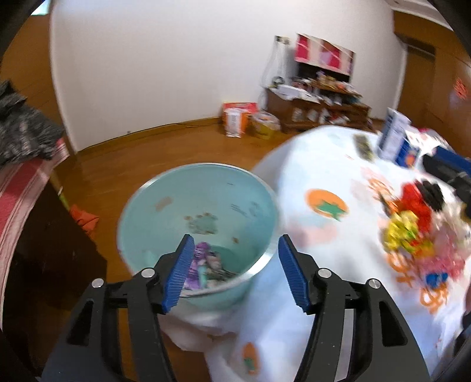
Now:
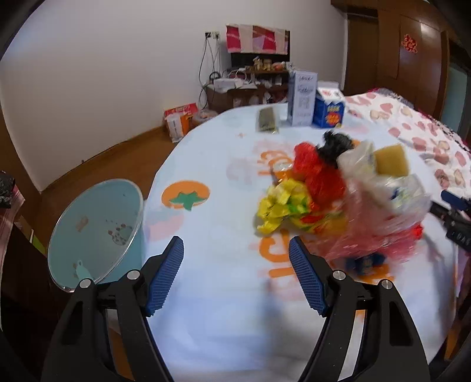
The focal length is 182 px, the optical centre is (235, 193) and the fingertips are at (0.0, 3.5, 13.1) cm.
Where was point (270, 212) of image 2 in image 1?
[397, 233]
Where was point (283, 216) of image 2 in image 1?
[403, 239]
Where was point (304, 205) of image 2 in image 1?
[414, 232]
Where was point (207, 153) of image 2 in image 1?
[329, 168]
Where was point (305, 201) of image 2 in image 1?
[416, 230]
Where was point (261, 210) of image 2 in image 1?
[390, 231]
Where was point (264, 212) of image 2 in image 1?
[392, 233]
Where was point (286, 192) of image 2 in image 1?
[409, 221]
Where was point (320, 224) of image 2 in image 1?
[418, 248]
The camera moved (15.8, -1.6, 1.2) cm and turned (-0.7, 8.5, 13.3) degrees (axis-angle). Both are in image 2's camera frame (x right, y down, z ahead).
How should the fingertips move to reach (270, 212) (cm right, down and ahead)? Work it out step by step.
In image 1: (397, 233)
Lens distortion: too large to triangulate
Depth ~ 18.2 cm
Right of the camera = (x - centre x) * depth / focal length = (270 - 235) * 18.2 / 182 = 3.5 cm
Down from the camera = (y - centre y) * depth / focal length = (212 - 193) * 18.2 / 182 = 1.9 cm
Offset = (right, down, depth) - fingertips = (3.5, 1.9, 18.2) - (0.0, 3.5, 13.1) = (3.5, -1.6, 5.1) cm
Between the fingers? no
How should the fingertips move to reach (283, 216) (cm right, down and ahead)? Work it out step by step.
In image 1: (403, 239)
Lens distortion: too large to triangulate
Depth ~ 18.1 cm
Right of the camera ~ 4.9 cm
Down from the camera ~ 2.4 cm
Offset = (right, down, depth) - fingertips = (4.9, 2.4, 18.1) - (0.0, 3.5, 13.1) = (4.9, -1.1, 5.0) cm
Between the fingers? no
